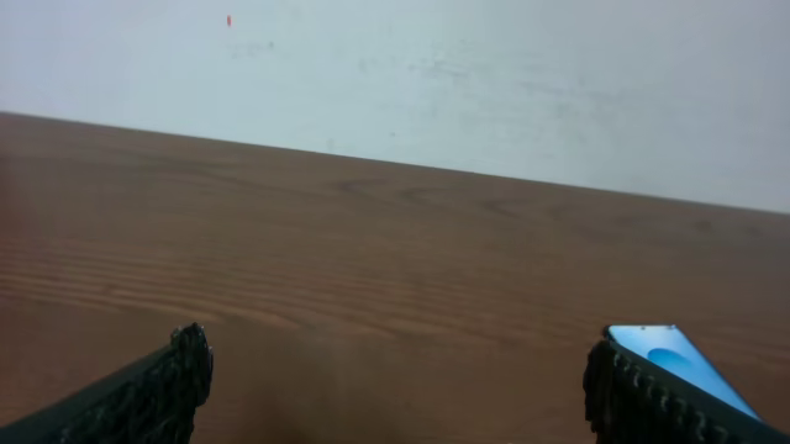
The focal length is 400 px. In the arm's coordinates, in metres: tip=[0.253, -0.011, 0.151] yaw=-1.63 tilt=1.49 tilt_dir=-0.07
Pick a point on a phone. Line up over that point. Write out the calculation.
Phone: at (659, 343)
Going straight down, the gripper lands: below the picture
Offset right in the picture: about 0.252 m
Offset up in the picture: about 0.176 m
Picture right, in the arm's axes = (cos(yaw), sin(yaw)) = (cos(-1.63), sin(-1.63)) = (-0.059, -0.998)
Picture up, in the arm's axes = (-sin(yaw), cos(yaw)) = (0.998, -0.059)
Move = offset right * picture right + offset up * picture up = 0.252 * (-0.059, -0.998) + 0.176 * (0.998, -0.059) = (0.161, -0.262) m
Target = tip + move = (0.253, -0.011) + (0.161, -0.262) = (0.414, -0.273) m
Length of the move = sqrt(0.161^2 + (-0.262)^2) = 0.308 m
Lined up before the move (within 0.02 m)? 0.308 >= 0.02, so no
